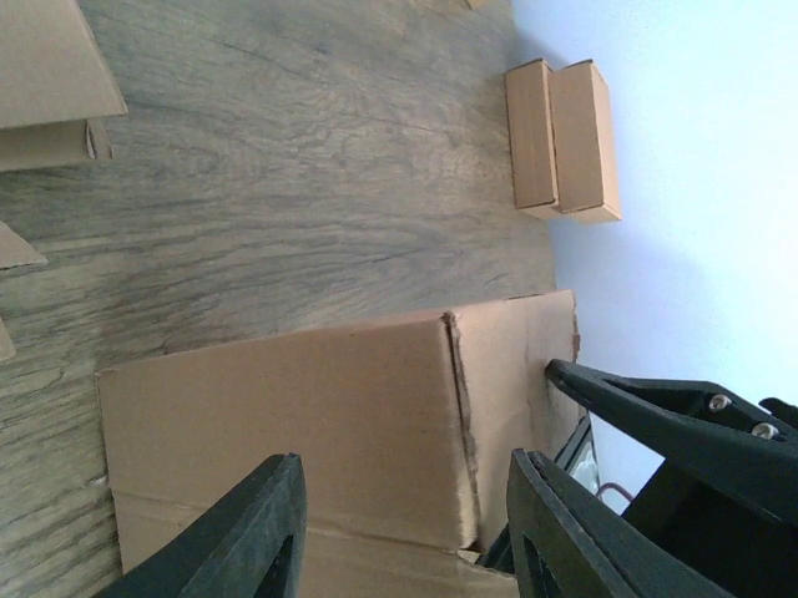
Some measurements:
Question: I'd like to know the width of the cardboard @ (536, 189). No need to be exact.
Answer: about 5 cm

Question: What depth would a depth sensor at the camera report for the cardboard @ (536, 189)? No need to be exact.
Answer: about 61 cm

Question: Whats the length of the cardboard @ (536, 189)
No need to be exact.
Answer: about 19 cm

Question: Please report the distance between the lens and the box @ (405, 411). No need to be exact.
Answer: about 11 cm

